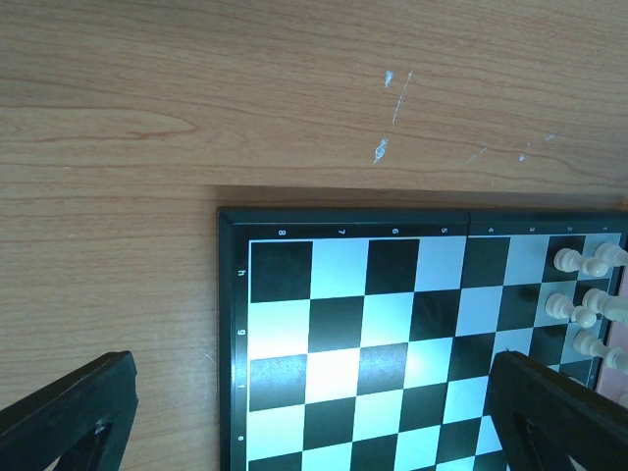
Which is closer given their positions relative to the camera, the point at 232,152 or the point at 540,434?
the point at 540,434

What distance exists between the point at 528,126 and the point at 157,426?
286mm

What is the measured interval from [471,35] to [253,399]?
0.24 m

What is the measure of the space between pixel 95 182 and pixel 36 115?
3.6cm

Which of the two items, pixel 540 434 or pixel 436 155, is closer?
pixel 540 434

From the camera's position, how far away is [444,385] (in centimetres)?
24.6

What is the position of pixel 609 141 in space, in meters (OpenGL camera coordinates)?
(0.208, 0.067, -0.264)

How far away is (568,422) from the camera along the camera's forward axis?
68mm

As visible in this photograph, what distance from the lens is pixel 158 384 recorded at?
20.8cm

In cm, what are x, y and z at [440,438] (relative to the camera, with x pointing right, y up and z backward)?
(8.7, -13.4, -25.5)

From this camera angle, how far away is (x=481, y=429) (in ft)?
0.87

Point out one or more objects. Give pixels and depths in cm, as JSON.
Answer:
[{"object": "board", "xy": [343, 334], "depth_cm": 21.6}]

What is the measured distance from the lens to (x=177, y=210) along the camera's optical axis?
0.627 feet

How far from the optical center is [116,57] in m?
0.17

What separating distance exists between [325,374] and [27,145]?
18.5cm

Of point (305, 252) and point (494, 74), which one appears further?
point (494, 74)

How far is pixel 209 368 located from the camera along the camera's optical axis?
0.21 metres

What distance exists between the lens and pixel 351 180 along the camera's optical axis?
0.21 m
